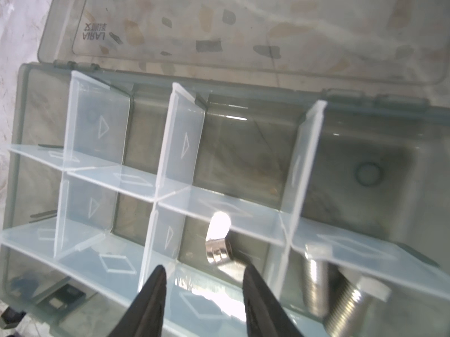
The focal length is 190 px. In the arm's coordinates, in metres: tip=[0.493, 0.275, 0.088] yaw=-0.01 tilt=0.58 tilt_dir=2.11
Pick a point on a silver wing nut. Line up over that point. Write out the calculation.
Silver wing nut: pixel (218, 244)
Spot straight below the gripper: (227, 241)
Gap right in the picture ≈ -0.006 m
Gap up in the picture ≈ -0.003 m
Picture right, in the arm's axes = (cos(yaw), sin(yaw)) = (cos(-0.01), sin(-0.01)) = (1.000, -0.010)
Picture up, in the arm's axes = (-sin(yaw), cos(yaw)) = (0.010, 1.000)
Move = gap right × picture right + gap up × picture up = -0.006 × (1.000, -0.010) + (-0.003) × (0.010, 1.000) = (-0.006, -0.003) m
Goal = tip + move = (0.493, 0.275) + (-0.006, -0.003) = (0.487, 0.272) m
Distance to move = √((-0.006)² + (-0.003)²) = 0.007 m
Lined up already (within 0.02 m)? 0.007 < 0.02, so yes
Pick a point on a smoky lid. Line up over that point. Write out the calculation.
Smoky lid: pixel (201, 34)
Spot straight below the gripper: (227, 241)
Gap right in the picture ≈ -0.024 m
Gap up in the picture ≈ 0.153 m
Picture right, in the arm's axes = (cos(yaw), sin(yaw)) = (cos(-0.01), sin(-0.01)) = (1.000, -0.010)
Picture up, in the arm's axes = (-sin(yaw), cos(yaw)) = (0.010, 1.000)
Move = gap right × picture right + gap up × picture up = -0.024 × (1.000, -0.010) + 0.153 × (0.010, 1.000) = (-0.022, 0.153) m
Goal = tip + move = (0.493, 0.275) + (-0.022, 0.153) = (0.471, 0.428) m
Distance to move = √((-0.022)² + 0.153²) = 0.155 m
Lined up already (within 0.02 m)? 0.155 ≥ 0.02, so no
